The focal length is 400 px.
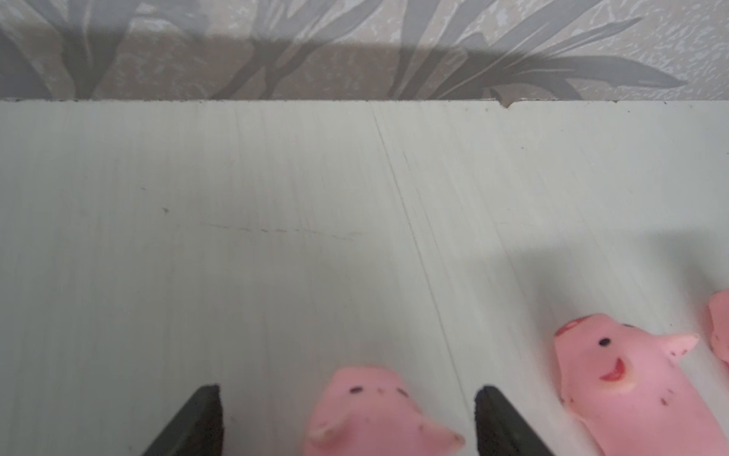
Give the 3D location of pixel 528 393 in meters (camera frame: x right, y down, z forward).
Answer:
(0.051, 0.047, 0.132)

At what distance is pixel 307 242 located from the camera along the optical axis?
0.133m

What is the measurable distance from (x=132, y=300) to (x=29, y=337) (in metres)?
0.023

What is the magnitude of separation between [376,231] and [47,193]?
10.2 centimetres

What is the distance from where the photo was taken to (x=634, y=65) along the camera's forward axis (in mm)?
434

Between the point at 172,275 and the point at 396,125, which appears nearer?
the point at 172,275

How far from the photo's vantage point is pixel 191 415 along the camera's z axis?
0.282 ft

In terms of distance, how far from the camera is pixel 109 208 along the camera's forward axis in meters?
0.119

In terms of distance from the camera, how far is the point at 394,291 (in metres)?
0.134

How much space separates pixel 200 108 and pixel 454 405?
0.416 feet

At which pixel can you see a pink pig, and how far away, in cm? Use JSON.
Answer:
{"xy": [366, 450], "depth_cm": 8.8}

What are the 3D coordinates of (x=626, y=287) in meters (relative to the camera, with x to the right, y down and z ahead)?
(0.102, 0.021, 0.162)

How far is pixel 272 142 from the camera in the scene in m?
0.146

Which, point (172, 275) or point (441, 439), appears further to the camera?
point (172, 275)

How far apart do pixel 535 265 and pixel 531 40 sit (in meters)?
0.300

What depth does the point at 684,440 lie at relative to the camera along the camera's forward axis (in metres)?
0.113

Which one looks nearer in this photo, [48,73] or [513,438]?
[513,438]

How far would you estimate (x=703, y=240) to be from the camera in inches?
7.39
